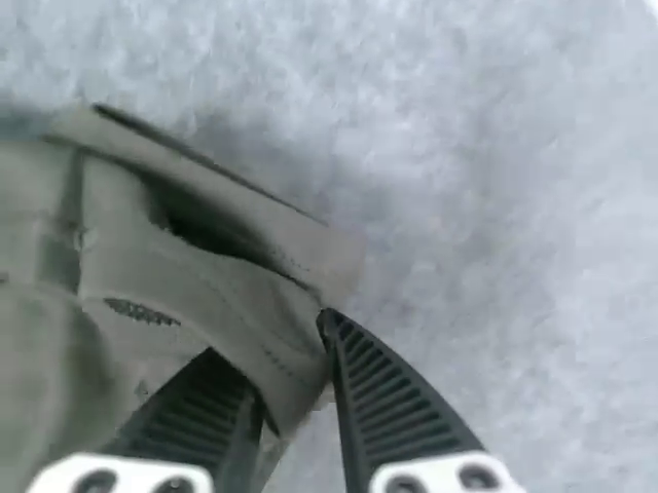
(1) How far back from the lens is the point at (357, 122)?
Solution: around 19.5 centimeters
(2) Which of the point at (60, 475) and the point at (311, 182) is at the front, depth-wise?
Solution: the point at (60, 475)
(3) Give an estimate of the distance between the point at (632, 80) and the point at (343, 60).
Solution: around 15.6 centimeters
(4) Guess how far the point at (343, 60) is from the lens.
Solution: around 18.8 centimeters
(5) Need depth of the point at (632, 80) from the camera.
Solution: around 23.7 centimeters
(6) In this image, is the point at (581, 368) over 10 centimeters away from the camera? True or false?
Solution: true
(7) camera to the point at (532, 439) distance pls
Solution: around 26.1 centimeters
